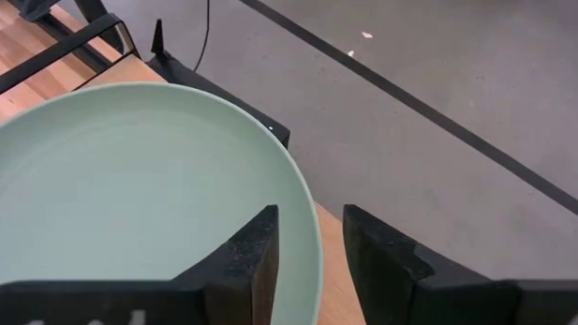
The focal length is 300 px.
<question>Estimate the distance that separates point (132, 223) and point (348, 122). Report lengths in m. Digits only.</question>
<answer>1.357</answer>
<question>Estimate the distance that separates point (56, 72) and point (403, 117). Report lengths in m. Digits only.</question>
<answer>1.408</answer>
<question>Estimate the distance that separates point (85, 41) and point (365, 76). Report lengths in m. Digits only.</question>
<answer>1.537</answer>
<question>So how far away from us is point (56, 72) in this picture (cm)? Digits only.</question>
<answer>39.7</answer>
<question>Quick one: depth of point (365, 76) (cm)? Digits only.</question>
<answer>158.8</answer>
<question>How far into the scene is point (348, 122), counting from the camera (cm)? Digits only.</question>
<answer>145.9</answer>
